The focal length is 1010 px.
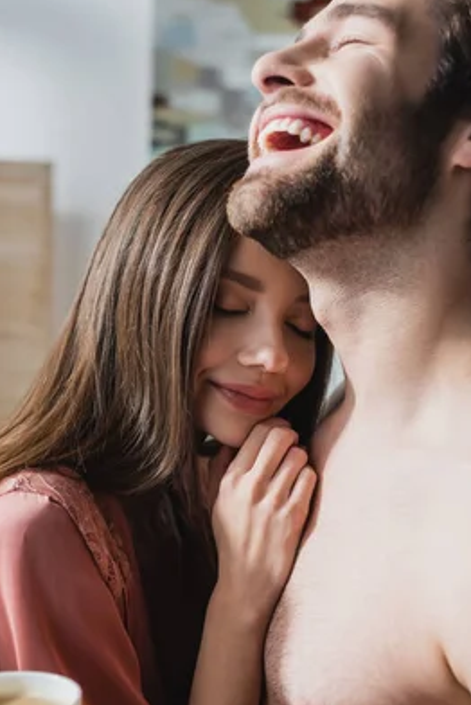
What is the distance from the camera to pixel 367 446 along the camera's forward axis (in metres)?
1.12

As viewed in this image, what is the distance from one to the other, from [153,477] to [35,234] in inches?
67.9

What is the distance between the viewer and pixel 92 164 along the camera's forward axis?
312cm

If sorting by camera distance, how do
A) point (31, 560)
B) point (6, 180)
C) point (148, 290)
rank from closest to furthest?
point (31, 560), point (148, 290), point (6, 180)

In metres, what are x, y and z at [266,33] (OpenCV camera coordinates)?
(0.09, -0.96, 3.12)

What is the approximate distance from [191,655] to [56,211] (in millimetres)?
2088

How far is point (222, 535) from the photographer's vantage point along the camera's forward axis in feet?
3.85

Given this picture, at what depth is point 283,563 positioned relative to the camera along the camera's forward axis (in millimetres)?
1129

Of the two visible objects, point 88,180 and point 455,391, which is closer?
point 455,391

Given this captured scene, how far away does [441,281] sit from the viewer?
1.05 meters

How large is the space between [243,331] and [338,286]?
0.16 m

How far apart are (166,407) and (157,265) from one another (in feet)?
0.55

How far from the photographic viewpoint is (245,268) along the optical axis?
1.19 metres

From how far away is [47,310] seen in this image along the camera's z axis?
9.24ft

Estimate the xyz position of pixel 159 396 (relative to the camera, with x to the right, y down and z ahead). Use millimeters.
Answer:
(-91, 53, 1202)

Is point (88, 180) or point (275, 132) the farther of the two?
point (88, 180)

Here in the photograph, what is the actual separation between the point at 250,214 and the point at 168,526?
45cm

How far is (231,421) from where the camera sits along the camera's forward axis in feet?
4.07

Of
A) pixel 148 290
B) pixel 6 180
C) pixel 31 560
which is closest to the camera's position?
pixel 31 560

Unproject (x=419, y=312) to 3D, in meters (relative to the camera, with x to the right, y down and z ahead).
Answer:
(0.19, -0.04, 1.06)

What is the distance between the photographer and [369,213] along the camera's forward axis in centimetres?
103

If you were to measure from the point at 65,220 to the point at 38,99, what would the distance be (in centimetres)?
37
